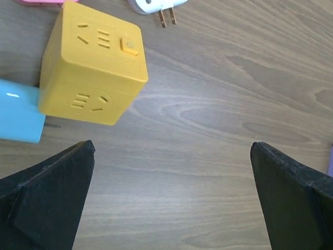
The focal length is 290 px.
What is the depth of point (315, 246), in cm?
8.0
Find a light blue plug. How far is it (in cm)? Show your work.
Pixel: (8, 112)
Edges: (6, 139), (18, 83)
Span in the image = √((18 − 6)² + (139 − 83)²) = 57 px
Physical span ≈ 4.0 cm
Depth = focal length × physical span ÷ span in the image = 290 × 4.0 ÷ 57 = 20.4 cm
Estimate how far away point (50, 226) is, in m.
0.10
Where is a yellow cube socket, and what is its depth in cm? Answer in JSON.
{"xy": [94, 63], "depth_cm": 17.8}
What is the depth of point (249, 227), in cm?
39.6
